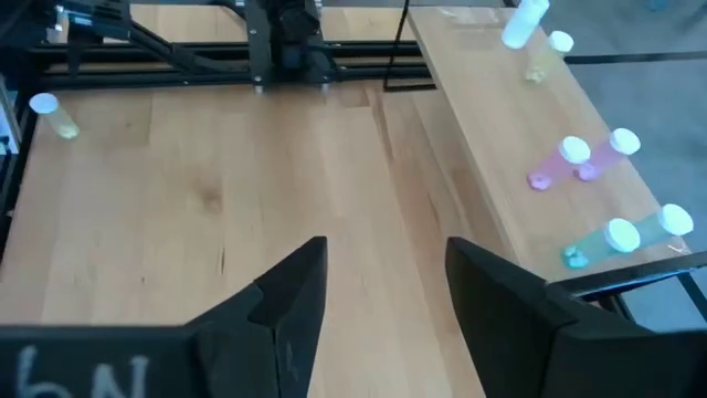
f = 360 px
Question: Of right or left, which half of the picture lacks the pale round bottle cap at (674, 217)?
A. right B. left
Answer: B. left

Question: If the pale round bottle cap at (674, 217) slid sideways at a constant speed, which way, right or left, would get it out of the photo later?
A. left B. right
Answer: A. left

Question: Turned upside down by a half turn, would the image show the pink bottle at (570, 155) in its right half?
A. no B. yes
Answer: A. no

